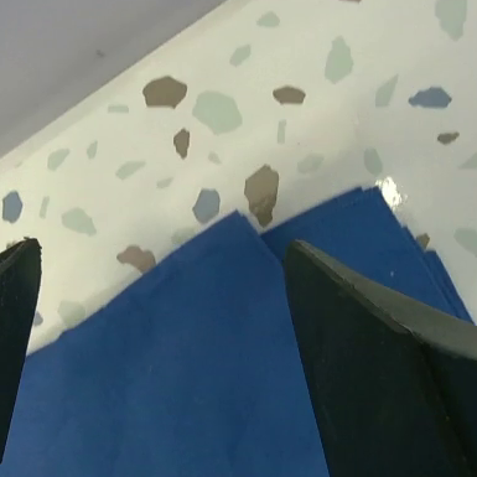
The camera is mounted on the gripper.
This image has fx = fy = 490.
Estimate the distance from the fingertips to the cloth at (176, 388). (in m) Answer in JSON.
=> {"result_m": 0.098}
